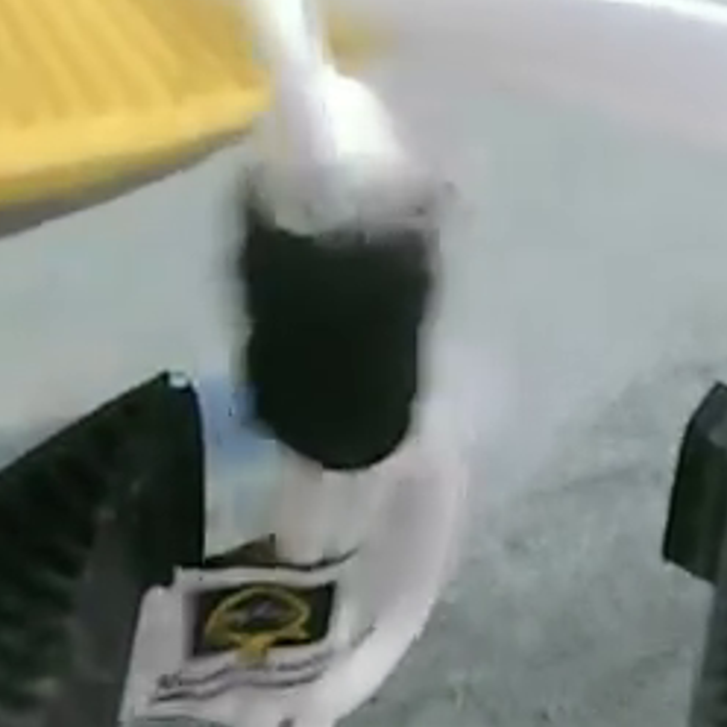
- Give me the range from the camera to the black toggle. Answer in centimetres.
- 12.1 centimeters.
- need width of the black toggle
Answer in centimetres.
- 1.6 centimeters.
